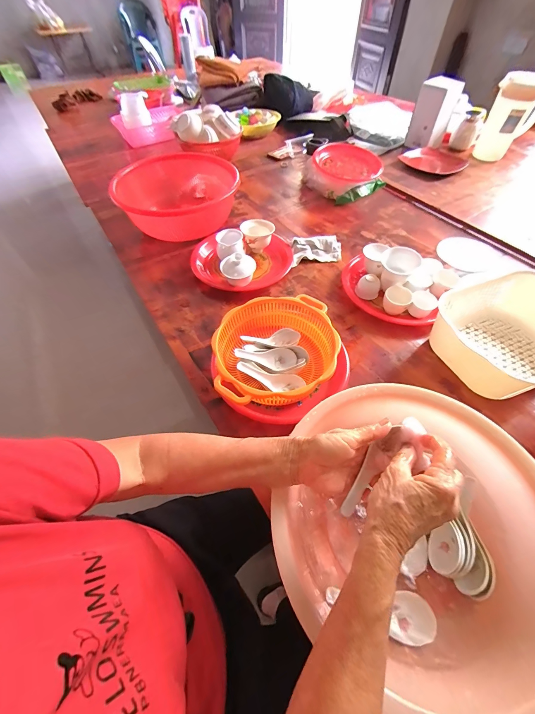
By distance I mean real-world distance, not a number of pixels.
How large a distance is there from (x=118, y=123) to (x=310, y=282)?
129.6 centimetres

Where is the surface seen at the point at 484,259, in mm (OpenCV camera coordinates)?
(592, -266, 779)

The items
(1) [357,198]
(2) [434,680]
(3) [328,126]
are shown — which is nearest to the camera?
(2) [434,680]

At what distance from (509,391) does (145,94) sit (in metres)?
1.958

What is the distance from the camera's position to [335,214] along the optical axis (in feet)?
3.013

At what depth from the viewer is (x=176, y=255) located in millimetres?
795

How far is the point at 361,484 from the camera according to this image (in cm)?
33.2

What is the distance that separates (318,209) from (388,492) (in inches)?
36.44

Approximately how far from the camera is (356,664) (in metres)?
0.207

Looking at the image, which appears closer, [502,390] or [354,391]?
[354,391]

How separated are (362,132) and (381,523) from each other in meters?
1.537

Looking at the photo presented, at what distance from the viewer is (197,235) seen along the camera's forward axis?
2.722 feet

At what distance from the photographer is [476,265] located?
77.6cm

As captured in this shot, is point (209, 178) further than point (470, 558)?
Yes

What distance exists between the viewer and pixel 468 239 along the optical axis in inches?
31.58

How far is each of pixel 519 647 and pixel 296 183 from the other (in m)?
1.271

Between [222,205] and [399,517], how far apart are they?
0.796 m

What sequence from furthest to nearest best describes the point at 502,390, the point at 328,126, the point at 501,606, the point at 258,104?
the point at 258,104, the point at 328,126, the point at 502,390, the point at 501,606

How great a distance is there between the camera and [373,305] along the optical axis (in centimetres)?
66.7

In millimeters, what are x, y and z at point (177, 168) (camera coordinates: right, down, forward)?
(-291, -610, 924)

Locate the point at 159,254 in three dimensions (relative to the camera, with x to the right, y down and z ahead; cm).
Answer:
(-30.3, -28.8, 80.3)

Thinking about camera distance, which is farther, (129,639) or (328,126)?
(328,126)

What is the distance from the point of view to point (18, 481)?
0.218m
